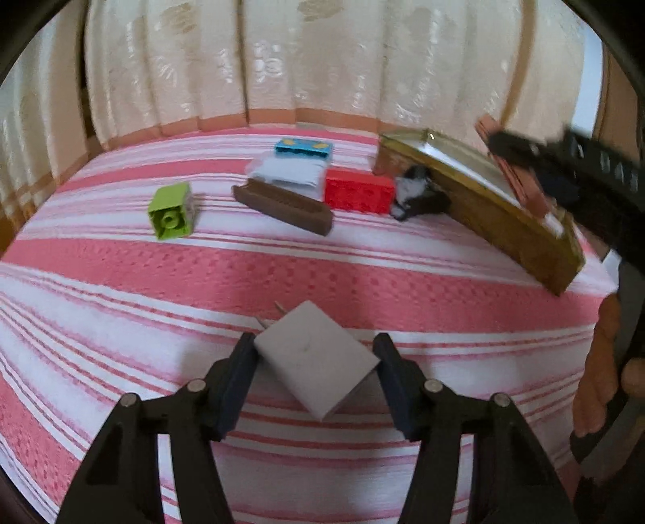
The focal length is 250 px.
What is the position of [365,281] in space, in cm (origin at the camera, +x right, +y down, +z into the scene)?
(3.4, 0.4, 16.3)

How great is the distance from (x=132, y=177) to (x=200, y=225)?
0.655 feet

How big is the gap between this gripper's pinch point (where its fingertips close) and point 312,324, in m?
0.03

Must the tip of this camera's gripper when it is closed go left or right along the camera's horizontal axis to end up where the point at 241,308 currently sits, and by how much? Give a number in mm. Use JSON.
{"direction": "left", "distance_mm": 43}

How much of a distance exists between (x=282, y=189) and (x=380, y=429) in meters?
0.20

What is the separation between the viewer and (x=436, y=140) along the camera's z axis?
355 millimetres

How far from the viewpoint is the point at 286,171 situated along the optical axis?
0.735 feet

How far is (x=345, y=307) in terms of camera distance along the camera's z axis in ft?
0.49

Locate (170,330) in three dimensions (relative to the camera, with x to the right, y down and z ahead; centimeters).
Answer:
(-8.5, 3.2, 12.5)

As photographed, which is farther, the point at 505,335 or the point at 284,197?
the point at 284,197

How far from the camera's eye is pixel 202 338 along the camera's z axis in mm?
125

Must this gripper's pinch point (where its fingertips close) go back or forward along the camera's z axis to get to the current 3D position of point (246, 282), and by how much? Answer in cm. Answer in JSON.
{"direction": "forward", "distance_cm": 2.4}

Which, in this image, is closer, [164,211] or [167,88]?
[164,211]

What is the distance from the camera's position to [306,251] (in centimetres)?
17.8

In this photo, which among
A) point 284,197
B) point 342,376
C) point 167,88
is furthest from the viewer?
point 167,88

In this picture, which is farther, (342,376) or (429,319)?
(429,319)

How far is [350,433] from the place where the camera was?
0.325ft

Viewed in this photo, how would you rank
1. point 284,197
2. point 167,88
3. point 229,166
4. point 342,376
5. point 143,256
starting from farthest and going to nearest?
1. point 167,88
2. point 229,166
3. point 284,197
4. point 143,256
5. point 342,376

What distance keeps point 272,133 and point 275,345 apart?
1.291ft

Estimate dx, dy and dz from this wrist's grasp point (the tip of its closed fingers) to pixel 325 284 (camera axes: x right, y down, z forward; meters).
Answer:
(0.007, -0.029, 0.028)

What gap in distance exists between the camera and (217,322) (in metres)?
0.13

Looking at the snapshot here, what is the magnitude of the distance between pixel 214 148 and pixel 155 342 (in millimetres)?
314

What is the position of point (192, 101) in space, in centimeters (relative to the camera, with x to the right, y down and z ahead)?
(-23.4, -33.1, 33.9)

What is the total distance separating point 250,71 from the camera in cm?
29.8

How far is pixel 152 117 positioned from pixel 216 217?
0.40 meters

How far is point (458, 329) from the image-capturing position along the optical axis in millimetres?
142

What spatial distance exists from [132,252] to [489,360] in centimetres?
27.9
